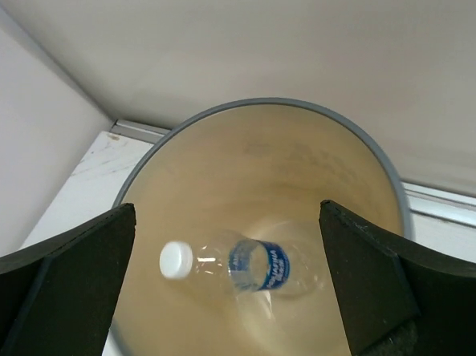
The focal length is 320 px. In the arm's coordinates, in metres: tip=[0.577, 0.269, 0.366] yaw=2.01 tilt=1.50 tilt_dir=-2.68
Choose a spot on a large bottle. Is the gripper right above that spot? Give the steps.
Large bottle: pixel (274, 267)
Spot straight below the gripper: (315, 322)
Offset right in the picture ≈ -0.026 m
Offset up in the picture ≈ 0.042 m
Picture right, in the arm's axes = (cos(yaw), sin(yaw)) = (cos(2.01), sin(2.01)) = (-0.425, 0.905)
Picture up, in the arm's axes = (-sin(yaw), cos(yaw)) = (-0.905, -0.425)
Move = offset right * picture right + offset up * picture up = -0.026 * (-0.425, 0.905) + 0.042 * (-0.905, -0.425) = (-0.027, -0.041) m
Target = tip + move = (0.577, 0.269) + (-0.027, -0.041) = (0.550, 0.228) m
Length of the move = sqrt((-0.027)^2 + (-0.041)^2) = 0.049 m
Lined up (within 0.02 m)? 0.049 >= 0.02, so no
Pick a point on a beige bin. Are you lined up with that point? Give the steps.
Beige bin: pixel (248, 167)
Spot straight below the gripper: (315, 322)
Offset right in the picture ≈ -0.035 m
Offset up in the picture ≈ 0.141 m
Picture right, in the arm's axes = (cos(yaw), sin(yaw)) = (cos(2.01), sin(2.01)) = (-0.425, 0.905)
Picture up, in the arm's axes = (-sin(yaw), cos(yaw)) = (-0.905, -0.425)
Move = offset right * picture right + offset up * picture up = -0.035 * (-0.425, 0.905) + 0.141 * (-0.905, -0.425) = (-0.113, -0.092) m
Target = tip + move = (0.577, 0.269) + (-0.113, -0.092) = (0.464, 0.177) m
Length of the move = sqrt((-0.113)^2 + (-0.092)^2) = 0.146 m
Lined up (within 0.02 m)? 0.146 >= 0.02, so no
